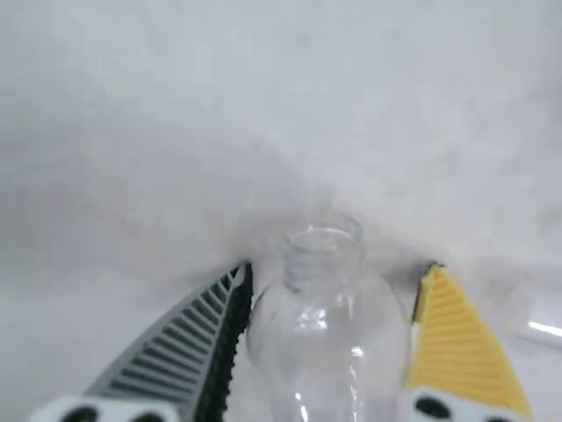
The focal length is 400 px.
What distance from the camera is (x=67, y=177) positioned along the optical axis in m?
0.10

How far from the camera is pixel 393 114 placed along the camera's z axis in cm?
9.5

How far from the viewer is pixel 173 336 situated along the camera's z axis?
0.09m

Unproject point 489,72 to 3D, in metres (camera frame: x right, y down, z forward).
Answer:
(0.047, -0.032, 0.091)

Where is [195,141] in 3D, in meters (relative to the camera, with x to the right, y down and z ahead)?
(-0.021, -0.017, 0.097)

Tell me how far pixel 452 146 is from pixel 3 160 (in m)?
0.11

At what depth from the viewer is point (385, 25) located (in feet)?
0.28

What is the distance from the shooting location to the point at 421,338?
9.6cm

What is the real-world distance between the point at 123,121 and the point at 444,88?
0.08 metres

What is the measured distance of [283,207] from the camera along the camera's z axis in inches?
4.19

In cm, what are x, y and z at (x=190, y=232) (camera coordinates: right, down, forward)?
(-2.5, 0.6, 10.9)

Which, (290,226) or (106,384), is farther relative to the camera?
(290,226)

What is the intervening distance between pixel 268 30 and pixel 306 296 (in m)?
0.07

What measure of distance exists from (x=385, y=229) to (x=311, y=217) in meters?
0.02

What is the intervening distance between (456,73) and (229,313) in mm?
80

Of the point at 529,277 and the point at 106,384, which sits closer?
the point at 106,384

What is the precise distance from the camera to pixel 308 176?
0.10m

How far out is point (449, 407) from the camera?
0.07 meters

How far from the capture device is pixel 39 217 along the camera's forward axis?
0.11 metres

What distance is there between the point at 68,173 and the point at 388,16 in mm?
85
